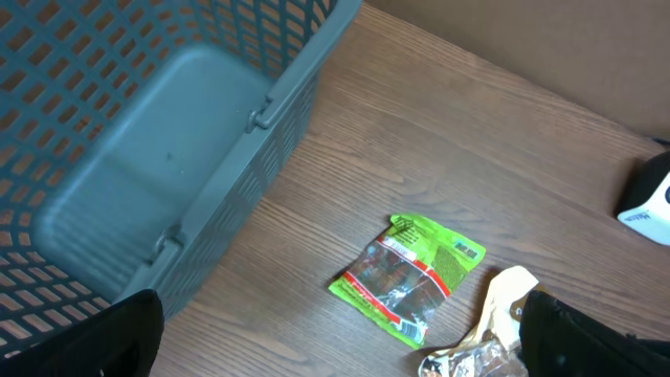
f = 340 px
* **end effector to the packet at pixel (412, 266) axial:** 28.4 centimeters
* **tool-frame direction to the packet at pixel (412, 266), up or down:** down
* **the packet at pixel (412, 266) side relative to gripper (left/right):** right
